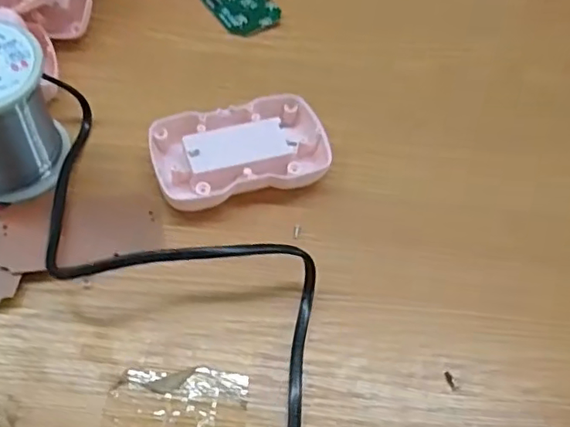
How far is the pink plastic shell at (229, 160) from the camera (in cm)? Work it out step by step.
Opposite edges: (154, 172), (327, 133)
True size ≈ 9.2 cm
Size in pixels = √((327 - 154)² + (172 - 133)²) = 177 px
Focal length ≈ 580 px
Depth = focal length · true size / size in pixels = 580 · 9.2 / 177 = 30.1 cm
